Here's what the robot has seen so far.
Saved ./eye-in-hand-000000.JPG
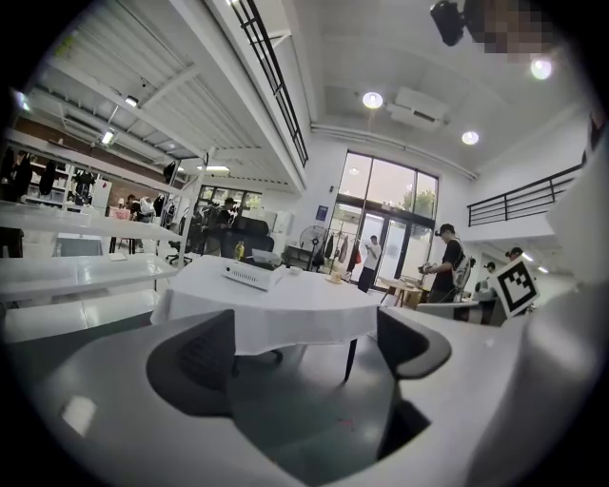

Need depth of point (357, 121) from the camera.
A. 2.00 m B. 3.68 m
B
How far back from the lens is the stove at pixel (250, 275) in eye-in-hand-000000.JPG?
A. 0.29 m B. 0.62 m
B
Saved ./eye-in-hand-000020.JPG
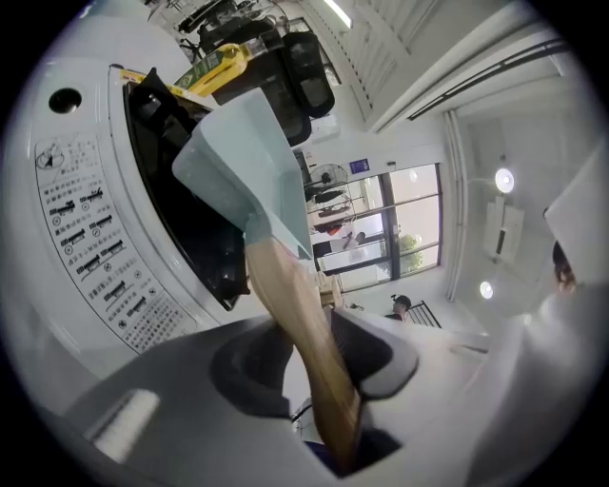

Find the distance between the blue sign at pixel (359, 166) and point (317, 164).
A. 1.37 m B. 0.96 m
B
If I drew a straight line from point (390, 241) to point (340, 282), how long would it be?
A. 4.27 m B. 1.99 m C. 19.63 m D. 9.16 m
B
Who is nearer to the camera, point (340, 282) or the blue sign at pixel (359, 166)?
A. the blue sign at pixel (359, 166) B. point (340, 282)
A
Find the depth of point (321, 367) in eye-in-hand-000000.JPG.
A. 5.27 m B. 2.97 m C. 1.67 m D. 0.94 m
D
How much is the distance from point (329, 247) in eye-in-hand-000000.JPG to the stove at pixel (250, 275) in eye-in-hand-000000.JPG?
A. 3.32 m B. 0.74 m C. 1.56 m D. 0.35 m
A
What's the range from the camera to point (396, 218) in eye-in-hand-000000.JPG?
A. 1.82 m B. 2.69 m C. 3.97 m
C
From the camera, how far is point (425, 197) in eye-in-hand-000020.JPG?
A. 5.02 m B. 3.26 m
B
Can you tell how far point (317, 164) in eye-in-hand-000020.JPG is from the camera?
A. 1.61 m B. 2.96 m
B
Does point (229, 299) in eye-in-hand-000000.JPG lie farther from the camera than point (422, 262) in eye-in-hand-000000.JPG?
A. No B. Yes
A
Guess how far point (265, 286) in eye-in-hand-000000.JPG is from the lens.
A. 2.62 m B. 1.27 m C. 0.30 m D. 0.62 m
D
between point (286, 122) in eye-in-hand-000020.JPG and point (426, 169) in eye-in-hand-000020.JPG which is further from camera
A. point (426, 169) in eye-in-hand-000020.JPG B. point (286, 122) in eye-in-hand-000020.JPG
A
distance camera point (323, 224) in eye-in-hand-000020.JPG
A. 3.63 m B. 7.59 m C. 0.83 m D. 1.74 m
A
